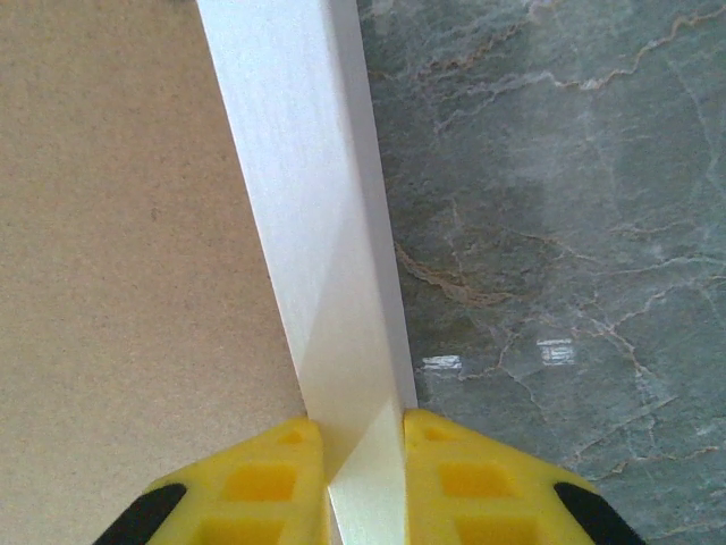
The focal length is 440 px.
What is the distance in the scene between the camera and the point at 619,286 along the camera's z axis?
0.09m

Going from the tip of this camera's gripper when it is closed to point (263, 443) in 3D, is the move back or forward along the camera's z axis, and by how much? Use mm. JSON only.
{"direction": "back", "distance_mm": 17}

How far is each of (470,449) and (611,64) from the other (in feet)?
0.23

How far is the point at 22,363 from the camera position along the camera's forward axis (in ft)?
0.42

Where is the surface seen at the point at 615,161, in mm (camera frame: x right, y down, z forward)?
(47, -20, 84)

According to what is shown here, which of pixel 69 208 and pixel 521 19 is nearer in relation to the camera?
pixel 521 19

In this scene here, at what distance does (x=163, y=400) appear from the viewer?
0.408 ft

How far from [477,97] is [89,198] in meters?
0.09

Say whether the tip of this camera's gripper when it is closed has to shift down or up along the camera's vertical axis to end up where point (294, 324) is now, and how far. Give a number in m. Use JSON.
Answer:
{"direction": "up", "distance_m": 0.025}

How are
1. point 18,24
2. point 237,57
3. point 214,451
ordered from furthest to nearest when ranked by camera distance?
point 214,451 > point 18,24 > point 237,57

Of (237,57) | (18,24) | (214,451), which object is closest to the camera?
(237,57)

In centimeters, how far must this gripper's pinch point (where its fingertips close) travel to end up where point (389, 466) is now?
0.8

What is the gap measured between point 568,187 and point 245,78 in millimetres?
63

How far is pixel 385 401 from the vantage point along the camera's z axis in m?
0.08

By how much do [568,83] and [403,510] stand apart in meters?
0.09

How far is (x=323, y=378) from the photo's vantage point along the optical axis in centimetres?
8.5

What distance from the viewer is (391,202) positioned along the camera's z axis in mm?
93

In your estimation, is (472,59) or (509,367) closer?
(472,59)

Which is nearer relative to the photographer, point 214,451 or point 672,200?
point 672,200

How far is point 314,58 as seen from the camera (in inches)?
2.63

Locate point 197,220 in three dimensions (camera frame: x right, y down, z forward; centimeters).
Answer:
(-3.9, -1.1, 10.1)

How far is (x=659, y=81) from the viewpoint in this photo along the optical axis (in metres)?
0.08

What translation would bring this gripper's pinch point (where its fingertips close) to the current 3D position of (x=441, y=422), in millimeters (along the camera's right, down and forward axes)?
(14, -6, -9)

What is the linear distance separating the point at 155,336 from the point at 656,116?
0.12m

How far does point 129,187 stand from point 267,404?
0.212ft

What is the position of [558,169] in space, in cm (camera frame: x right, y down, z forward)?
(3.7, -1.9, 8.6)

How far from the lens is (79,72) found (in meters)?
0.09
